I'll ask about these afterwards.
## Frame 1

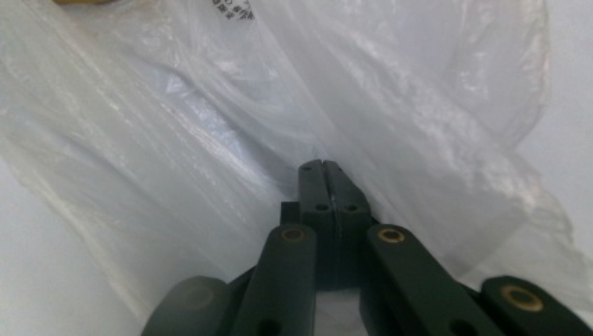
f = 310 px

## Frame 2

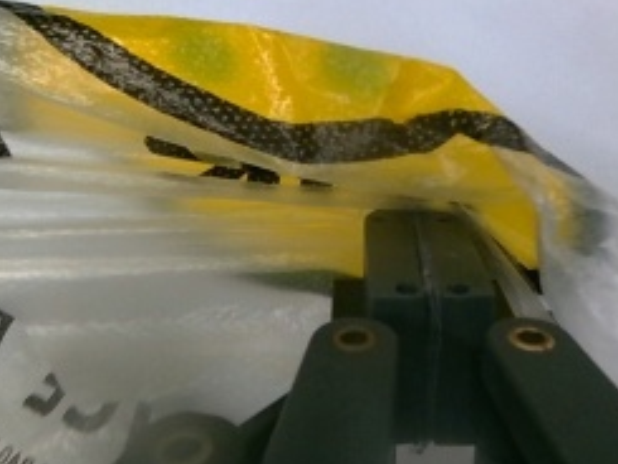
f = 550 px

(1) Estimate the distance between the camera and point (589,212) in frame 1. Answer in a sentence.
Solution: It's about 125 mm away.
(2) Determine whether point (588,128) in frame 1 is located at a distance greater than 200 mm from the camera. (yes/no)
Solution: No.
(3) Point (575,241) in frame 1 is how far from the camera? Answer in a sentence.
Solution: I'd estimate 116 mm.
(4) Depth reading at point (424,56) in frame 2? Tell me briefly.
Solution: Roughly 166 mm.
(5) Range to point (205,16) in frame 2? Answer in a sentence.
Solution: Its depth is about 200 mm.
